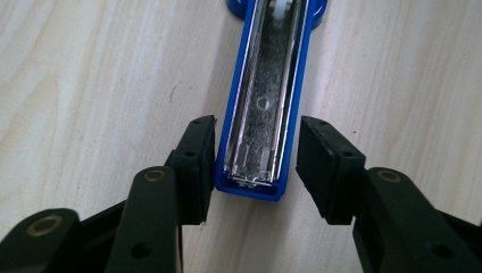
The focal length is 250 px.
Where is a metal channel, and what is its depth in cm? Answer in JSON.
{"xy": [254, 156], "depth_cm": 9.2}
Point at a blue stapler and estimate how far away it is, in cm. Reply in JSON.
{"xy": [280, 19], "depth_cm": 9.7}
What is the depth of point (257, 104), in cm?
9.4
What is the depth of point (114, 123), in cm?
12.0
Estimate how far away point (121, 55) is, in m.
0.123
